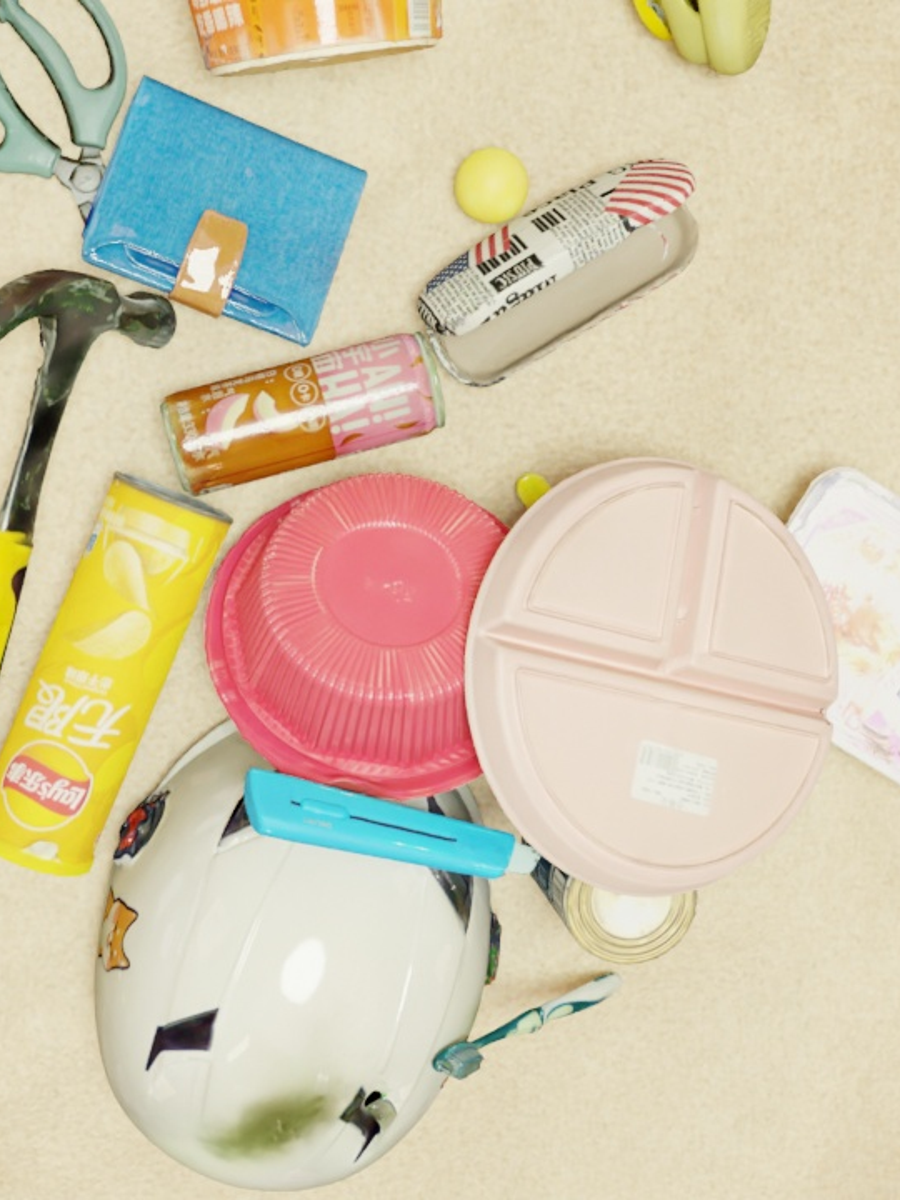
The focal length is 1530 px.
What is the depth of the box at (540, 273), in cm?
82.0
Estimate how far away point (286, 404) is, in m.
0.800
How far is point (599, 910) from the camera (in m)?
0.822
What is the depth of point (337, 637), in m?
0.766
